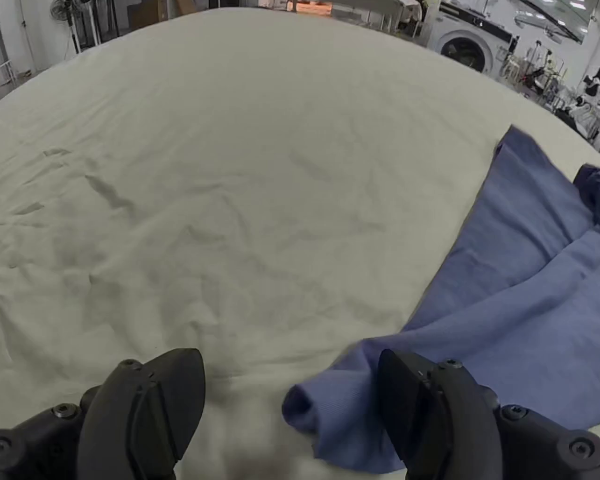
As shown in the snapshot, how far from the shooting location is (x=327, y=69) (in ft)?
1.044

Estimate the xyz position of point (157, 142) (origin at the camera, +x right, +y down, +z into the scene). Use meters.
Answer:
(-0.111, -0.076, 0.179)

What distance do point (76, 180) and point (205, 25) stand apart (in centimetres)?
58.7

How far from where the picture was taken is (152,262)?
0.124 m

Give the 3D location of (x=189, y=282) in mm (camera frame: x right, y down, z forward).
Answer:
(-54, 21, 121)

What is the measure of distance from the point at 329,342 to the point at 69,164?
23.3cm

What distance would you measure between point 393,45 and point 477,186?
23.19 inches

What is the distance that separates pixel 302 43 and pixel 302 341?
50.1 centimetres

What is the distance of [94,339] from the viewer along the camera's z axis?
0.096m

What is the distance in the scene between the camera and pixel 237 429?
3.55 inches

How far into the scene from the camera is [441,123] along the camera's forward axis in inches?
10.56

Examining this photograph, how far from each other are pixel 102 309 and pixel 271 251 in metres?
0.094

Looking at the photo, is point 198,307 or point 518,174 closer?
point 198,307

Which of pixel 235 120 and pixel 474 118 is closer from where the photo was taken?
pixel 235 120

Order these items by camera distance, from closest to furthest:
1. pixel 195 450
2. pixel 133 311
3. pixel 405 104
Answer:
pixel 195 450 → pixel 133 311 → pixel 405 104

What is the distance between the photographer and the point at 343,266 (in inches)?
5.45

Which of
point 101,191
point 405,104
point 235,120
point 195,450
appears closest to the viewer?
point 195,450

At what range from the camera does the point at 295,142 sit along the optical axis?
19.7cm

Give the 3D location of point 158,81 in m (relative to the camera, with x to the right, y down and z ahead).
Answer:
(-0.169, -0.192, 0.250)

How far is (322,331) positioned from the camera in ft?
0.384

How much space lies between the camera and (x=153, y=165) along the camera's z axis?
0.535 feet

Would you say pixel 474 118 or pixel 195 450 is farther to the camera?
pixel 474 118

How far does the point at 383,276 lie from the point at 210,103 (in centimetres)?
21.5
